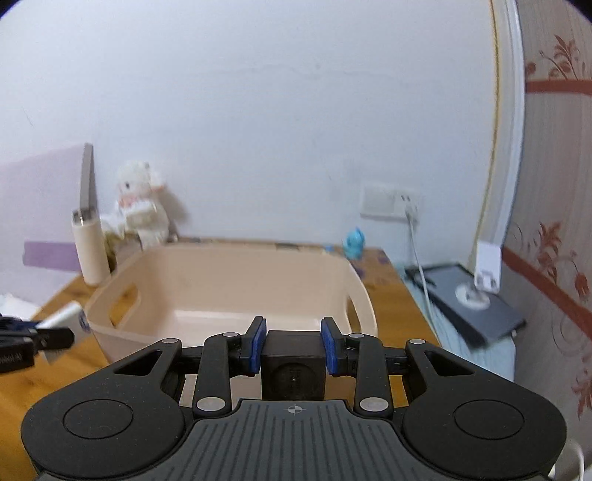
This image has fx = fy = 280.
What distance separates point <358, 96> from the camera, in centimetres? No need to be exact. 57
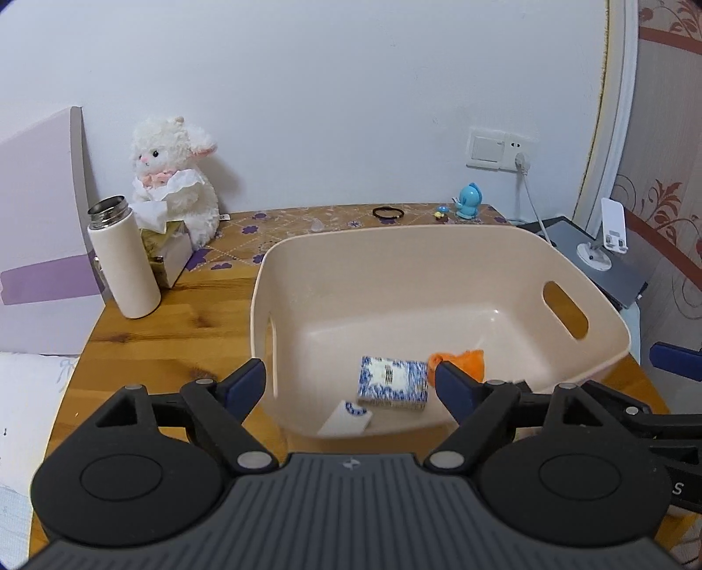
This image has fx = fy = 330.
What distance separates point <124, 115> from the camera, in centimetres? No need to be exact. 44
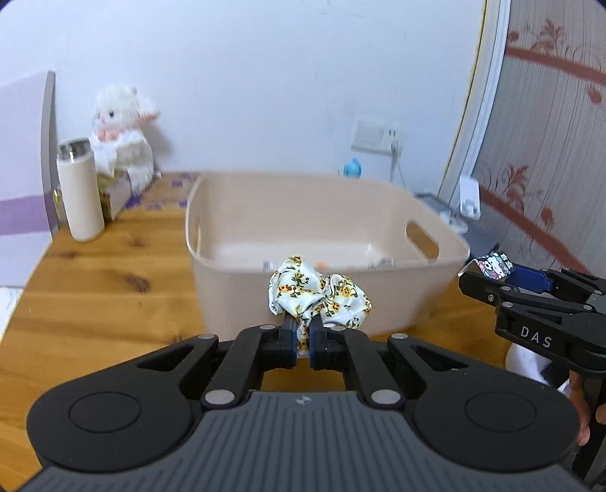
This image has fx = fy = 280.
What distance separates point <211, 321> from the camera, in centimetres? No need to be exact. 23
